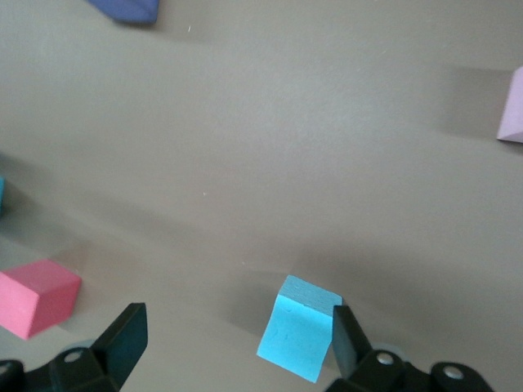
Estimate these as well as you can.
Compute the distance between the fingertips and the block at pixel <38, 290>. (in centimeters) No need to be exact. 31 cm
